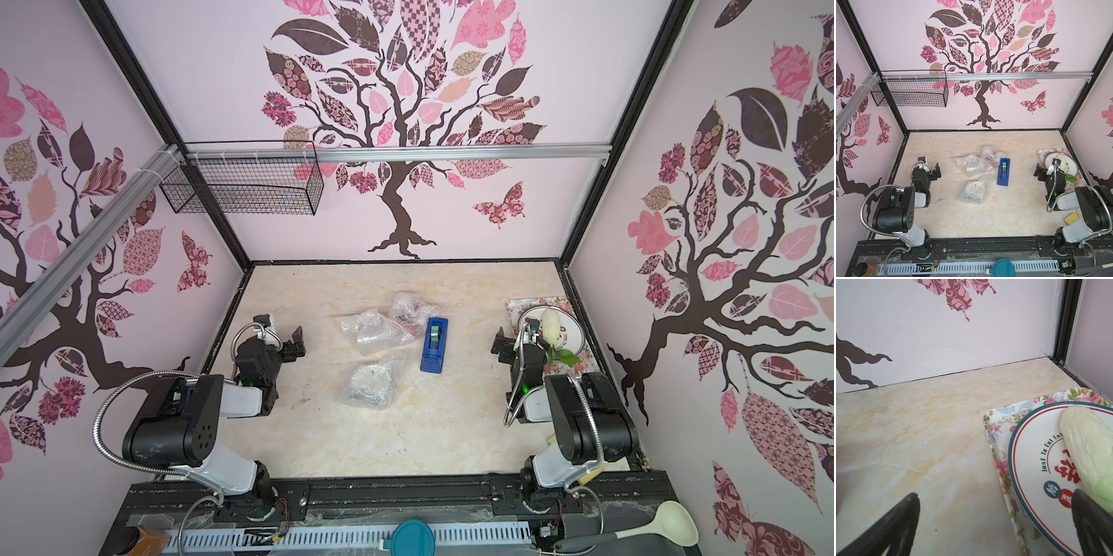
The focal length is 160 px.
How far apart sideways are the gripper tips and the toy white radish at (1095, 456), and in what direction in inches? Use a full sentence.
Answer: Laterally, the toy white radish at (1095, 456) lies away from the gripper tips by 4.2 inches to the right.
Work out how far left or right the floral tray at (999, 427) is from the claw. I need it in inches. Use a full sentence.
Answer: The lateral shift required before the jaws line up with the floral tray at (999, 427) is 0.2 inches to the right.
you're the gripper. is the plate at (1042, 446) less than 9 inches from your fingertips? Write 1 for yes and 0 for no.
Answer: 1
